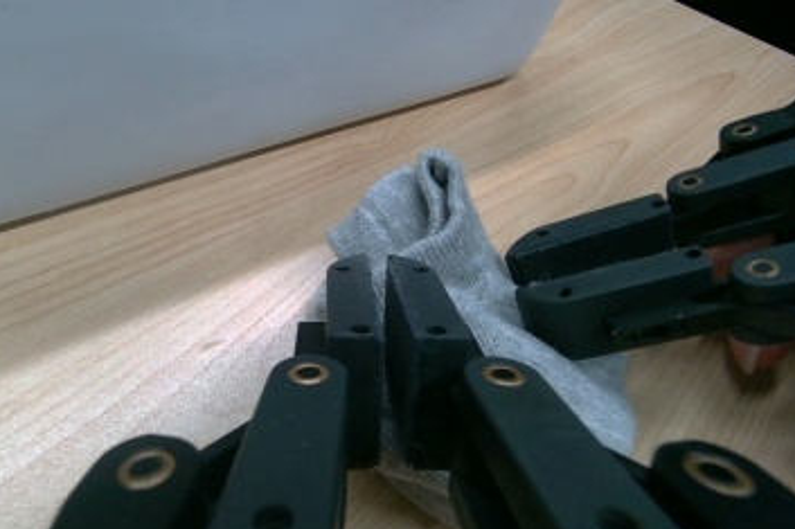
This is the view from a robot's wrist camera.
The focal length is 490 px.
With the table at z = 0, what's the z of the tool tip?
24 mm
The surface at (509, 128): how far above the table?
0 mm
